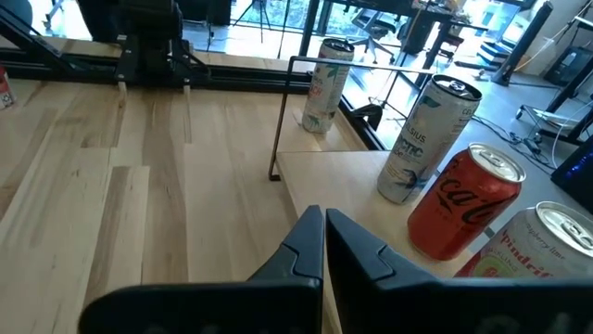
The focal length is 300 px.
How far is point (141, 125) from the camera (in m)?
0.47
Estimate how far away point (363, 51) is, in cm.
360.4
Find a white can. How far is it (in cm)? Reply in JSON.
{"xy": [540, 247], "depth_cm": 22.1}
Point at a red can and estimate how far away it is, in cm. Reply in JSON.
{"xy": [474, 190], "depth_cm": 26.8}
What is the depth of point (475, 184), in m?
0.27
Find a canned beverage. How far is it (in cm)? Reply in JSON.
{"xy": [6, 96], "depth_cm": 41.9}
